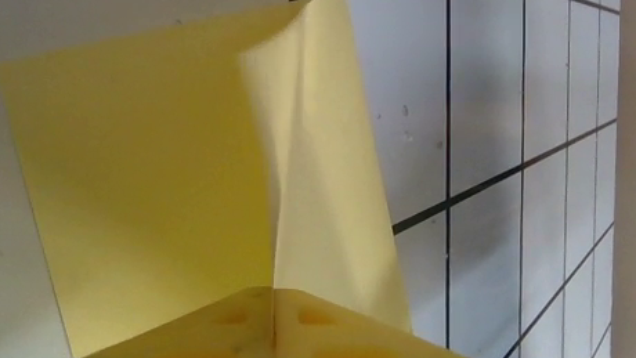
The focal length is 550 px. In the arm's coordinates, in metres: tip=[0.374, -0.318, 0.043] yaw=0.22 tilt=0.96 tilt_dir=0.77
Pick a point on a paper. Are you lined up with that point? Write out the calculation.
Paper: at (187, 148)
Where the gripper would land if it went straight down: (164, 282)
Gap right in the image ≈ 0.007 m
Gap up in the image ≈ 0.026 m
Image right, in the arm's axes = (cos(yaw), sin(yaw)) = (cos(0.22), sin(0.22)) = (0.976, 0.218)
Image up, in the arm's axes = (-sin(yaw), cos(yaw)) = (-0.218, 0.976)
Move = gap right × image right + gap up × image up = 0.007 × (0.976, 0.218) + 0.026 × (-0.218, 0.976) = (0.001, 0.027) m
Target = tip + move = (0.374, -0.318) + (0.001, 0.027) = (0.375, -0.291) m
Distance to move = √(0.001² + 0.027²) = 0.027 m
Lined up (within 0.02 m)? 0.027 ≥ 0.02, so no
